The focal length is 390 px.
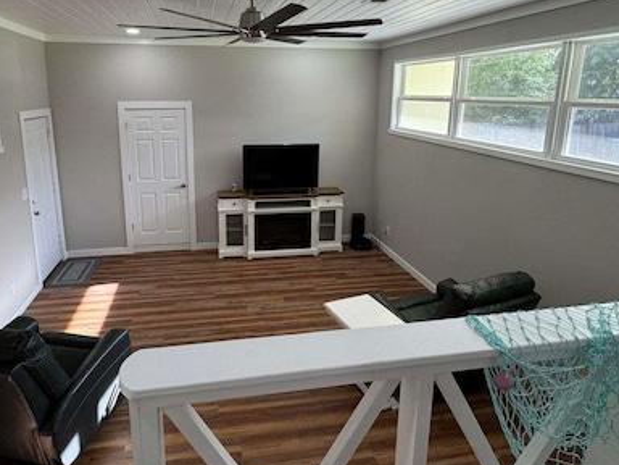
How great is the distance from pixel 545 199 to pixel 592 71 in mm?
968

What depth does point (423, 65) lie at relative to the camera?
4.77 m

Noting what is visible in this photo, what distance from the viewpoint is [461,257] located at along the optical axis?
426cm

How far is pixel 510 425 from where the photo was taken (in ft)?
3.22

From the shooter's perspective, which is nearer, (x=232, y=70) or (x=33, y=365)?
(x=33, y=365)

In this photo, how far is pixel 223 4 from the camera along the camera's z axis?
2.82 meters

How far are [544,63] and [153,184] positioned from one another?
455 cm

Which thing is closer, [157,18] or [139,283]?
[157,18]

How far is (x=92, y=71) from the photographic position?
446 centimetres

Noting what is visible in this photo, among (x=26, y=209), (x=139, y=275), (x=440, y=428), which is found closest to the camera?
(x=440, y=428)

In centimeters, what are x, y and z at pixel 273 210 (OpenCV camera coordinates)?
(-53, -34, 527)

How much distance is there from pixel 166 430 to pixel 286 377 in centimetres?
260

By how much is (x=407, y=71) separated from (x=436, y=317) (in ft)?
10.8

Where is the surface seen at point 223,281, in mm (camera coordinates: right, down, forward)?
(-1067, 540, 4727)

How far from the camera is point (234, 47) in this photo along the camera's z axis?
4798mm

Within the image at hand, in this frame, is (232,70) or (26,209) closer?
(26,209)

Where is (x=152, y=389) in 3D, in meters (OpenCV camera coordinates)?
(-0.25, 0.24, 0.64)

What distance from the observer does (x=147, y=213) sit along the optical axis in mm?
5279

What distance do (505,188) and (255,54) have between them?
3399 mm

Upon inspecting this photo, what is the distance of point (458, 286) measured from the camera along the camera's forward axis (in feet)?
9.79

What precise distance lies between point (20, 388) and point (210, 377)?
190 cm

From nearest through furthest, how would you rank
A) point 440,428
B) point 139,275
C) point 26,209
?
point 440,428
point 26,209
point 139,275

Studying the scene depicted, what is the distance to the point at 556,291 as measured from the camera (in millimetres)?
3239
